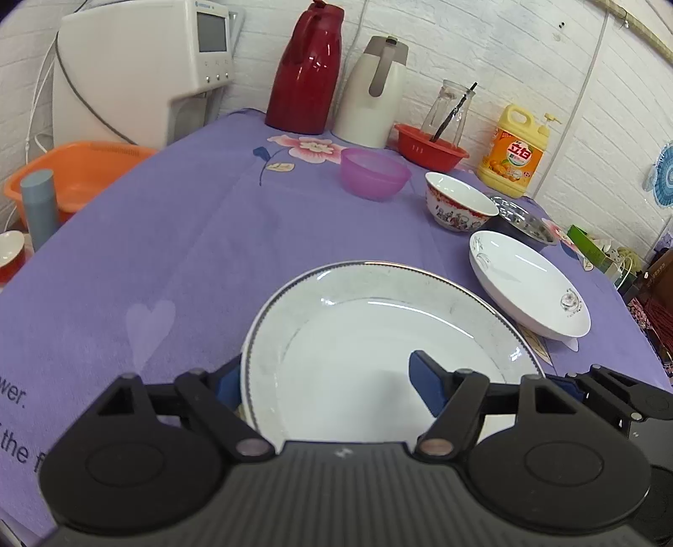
How far from the spot at pixel column 176, row 520 is the spot at pixel column 124, row 401 in millimetres?
Answer:
57
Find the distance between the spot at pixel column 118, row 390 and the spot at pixel column 501, row 120. (in millimetres)
Answer:
854
camera distance: the spot at pixel column 176, row 520 less than the spot at pixel column 124, row 401?
Answer:
yes
how far the spot at pixel column 240, row 218 from the spot at pixel column 268, row 338
(in millimetres)
Answer:
178
